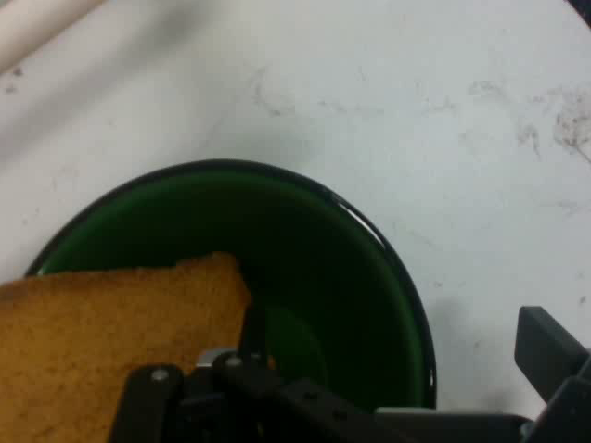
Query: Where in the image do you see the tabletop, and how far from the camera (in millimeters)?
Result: column 416, row 102, 287 millimeters
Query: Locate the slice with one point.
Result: column 100, row 333
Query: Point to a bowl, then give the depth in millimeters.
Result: column 369, row 278, 231 millimeters
